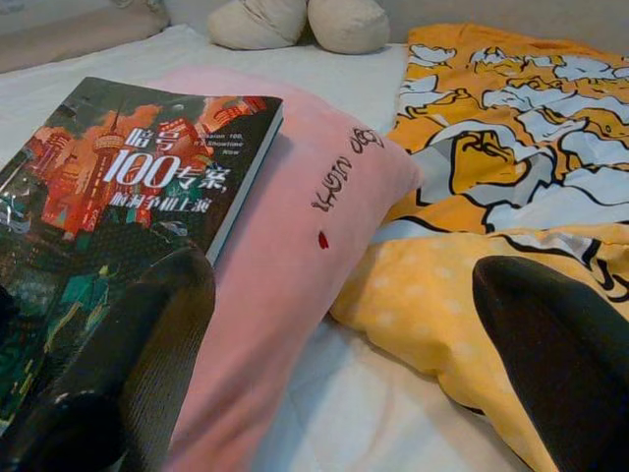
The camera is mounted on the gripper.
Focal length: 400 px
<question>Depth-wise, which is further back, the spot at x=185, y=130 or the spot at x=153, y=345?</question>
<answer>I think the spot at x=185, y=130.</answer>
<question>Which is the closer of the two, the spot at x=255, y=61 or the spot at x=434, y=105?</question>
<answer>the spot at x=434, y=105</answer>
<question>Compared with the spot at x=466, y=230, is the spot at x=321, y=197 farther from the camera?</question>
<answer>No.</answer>
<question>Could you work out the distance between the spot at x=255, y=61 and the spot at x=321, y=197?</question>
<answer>Close to 725 mm.</answer>
